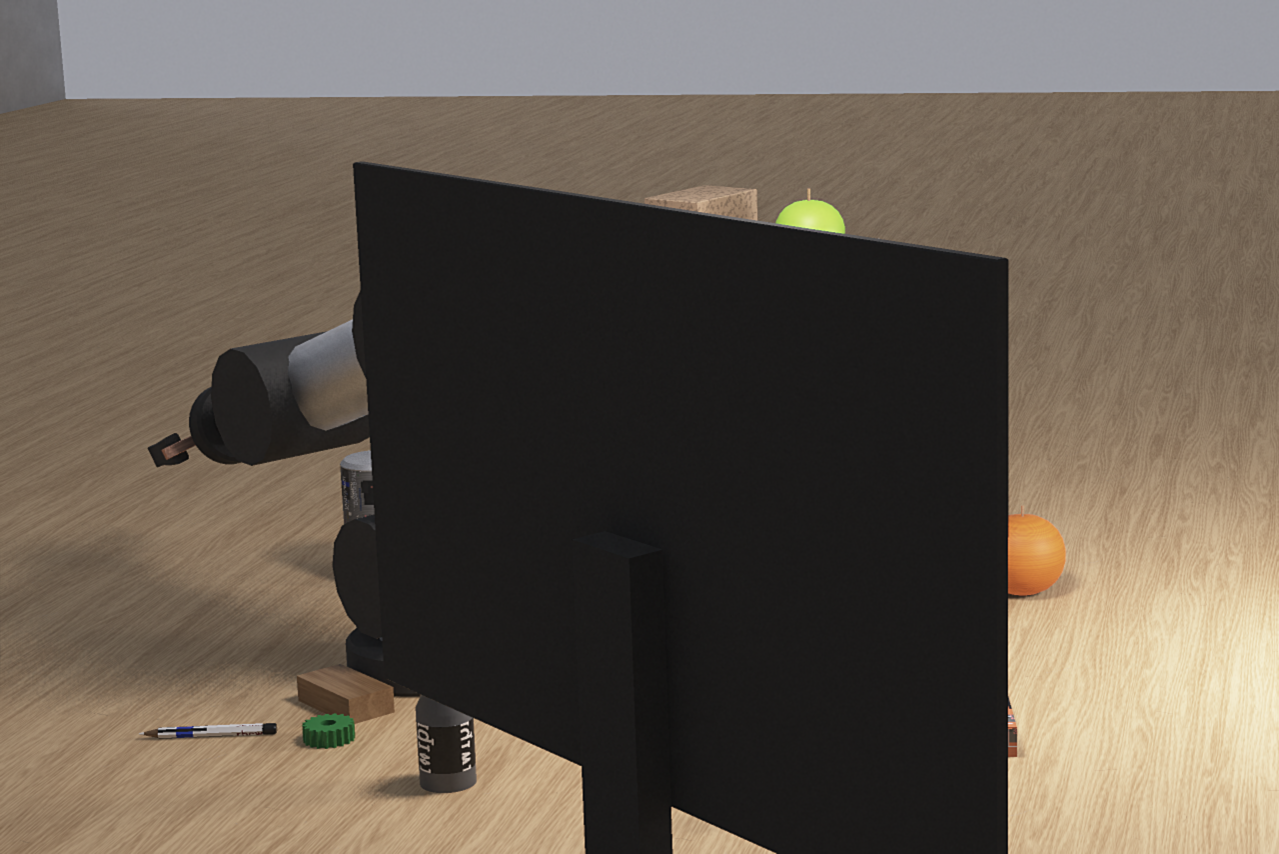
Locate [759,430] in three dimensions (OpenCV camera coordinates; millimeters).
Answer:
(66, 2, 1338)

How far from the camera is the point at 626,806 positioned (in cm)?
145.5

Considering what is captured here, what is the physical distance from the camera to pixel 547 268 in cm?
146.9

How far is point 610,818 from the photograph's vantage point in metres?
1.470

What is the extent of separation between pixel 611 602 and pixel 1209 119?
4529 millimetres

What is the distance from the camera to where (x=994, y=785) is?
48.82 inches

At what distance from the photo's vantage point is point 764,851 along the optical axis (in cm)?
169.0

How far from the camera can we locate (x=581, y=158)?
17.648 ft

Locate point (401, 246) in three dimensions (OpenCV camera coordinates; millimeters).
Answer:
(-155, -117, 1593)

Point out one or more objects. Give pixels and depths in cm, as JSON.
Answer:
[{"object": "bottle", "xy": [445, 747], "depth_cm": 180.5}, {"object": "gear", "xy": [328, 731], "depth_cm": 191.0}]

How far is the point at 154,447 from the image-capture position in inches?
90.07

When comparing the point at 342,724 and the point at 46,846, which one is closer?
the point at 46,846

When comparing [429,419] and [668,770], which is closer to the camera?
[668,770]

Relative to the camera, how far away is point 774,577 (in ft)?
4.428

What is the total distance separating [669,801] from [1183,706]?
24.83 inches

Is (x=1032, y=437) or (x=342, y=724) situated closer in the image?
(x=342, y=724)

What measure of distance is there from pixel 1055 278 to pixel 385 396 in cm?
228.8
